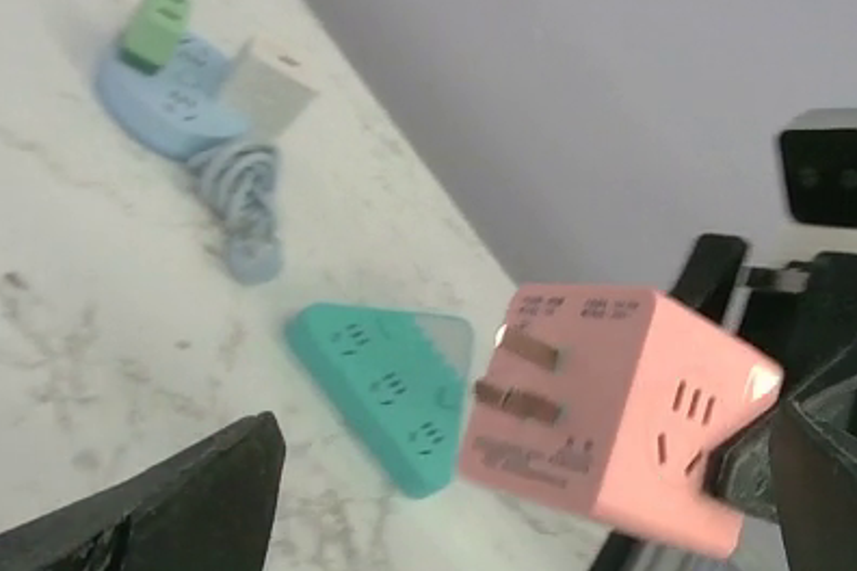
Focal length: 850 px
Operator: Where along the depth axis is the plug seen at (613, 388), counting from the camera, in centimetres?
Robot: about 21.0 centimetres
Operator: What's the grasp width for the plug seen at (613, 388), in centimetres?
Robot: about 6.8 centimetres
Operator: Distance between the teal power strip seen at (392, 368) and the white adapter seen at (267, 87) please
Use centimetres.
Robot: about 21.0 centimetres
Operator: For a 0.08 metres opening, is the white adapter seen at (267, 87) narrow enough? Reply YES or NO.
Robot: YES
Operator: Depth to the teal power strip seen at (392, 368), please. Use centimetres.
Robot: about 57.7 centimetres
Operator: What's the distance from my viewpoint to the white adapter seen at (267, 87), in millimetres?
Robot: about 577 millimetres
